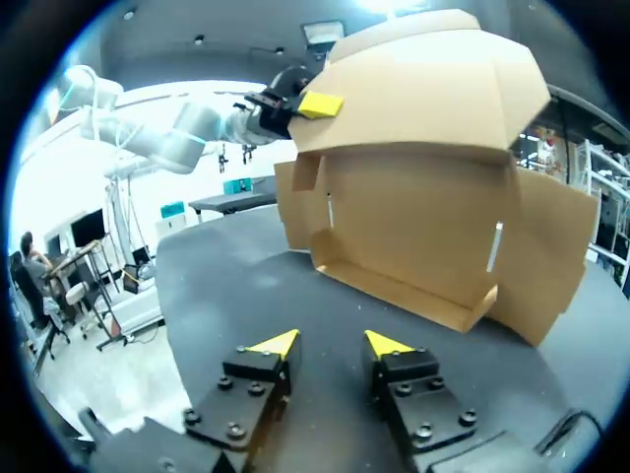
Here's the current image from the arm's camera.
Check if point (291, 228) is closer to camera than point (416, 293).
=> No
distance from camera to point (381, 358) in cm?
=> 7.7 centimeters
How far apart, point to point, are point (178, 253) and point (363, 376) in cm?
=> 41.6 centimeters
